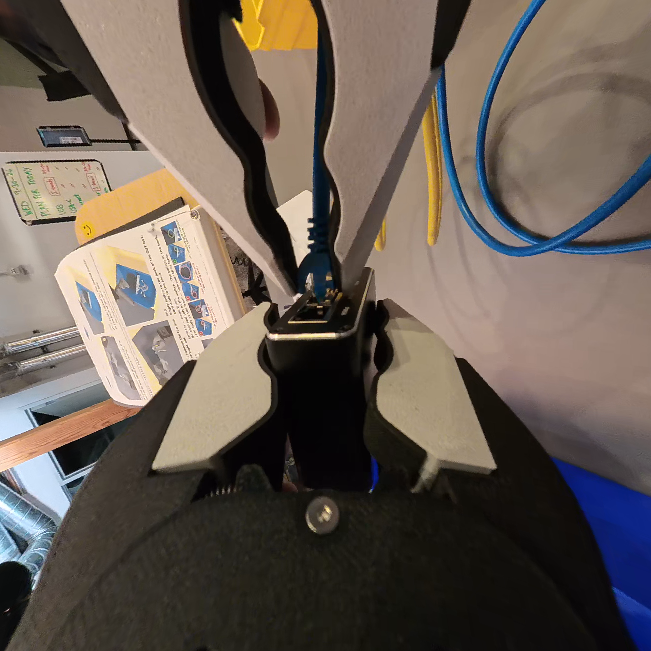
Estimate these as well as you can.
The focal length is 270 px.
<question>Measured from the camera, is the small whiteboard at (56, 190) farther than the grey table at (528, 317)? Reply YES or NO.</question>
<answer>YES</answer>
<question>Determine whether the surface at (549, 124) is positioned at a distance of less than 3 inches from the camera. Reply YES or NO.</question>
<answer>NO</answer>
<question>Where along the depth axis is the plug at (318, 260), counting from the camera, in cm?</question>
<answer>I'd say 9.5 centimetres.</answer>
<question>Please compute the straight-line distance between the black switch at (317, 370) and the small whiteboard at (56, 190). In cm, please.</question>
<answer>Roughly 162.6 centimetres.</answer>
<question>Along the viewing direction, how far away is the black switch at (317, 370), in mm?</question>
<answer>About 81 millimetres.</answer>
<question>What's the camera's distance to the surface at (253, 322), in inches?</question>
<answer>It's roughly 4.2 inches from the lens.</answer>
